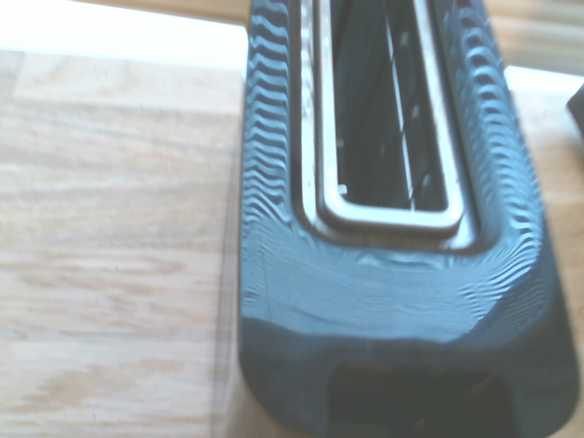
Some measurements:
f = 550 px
1. What is the direct line distance between the toaster near column 393, row 273 and the point at column 507, row 235, in cm?
Roughly 3.3 centimetres.
2. What is the direct line distance between the point at column 254, row 143 and the point at column 439, row 34, in cm?
Roughly 7.9 centimetres.
3. What is the direct line distance between the point at column 180, row 287 and the point at column 480, row 201, in cm?
Roughly 16.9 centimetres.
4. What is the direct line distance between the point at column 176, row 400 and the point at column 94, row 76, in cm?
Roughly 20.1 centimetres.
5. What's the camera-distance offset of the point at column 94, row 76 beyond the point at column 480, row 201, in cm?
It's 19.0 centimetres farther away.
6. Along the viewing direction, how far away is the toaster near column 393, row 273, in cm?
About 12.9 centimetres.
7. please estimate depth for the point at column 439, row 34
(in cm)
I'd estimate 18.2 centimetres.
8. From where this photo was taken, how far away is the point at column 176, row 400, in cm?
Depth: 24.5 centimetres.
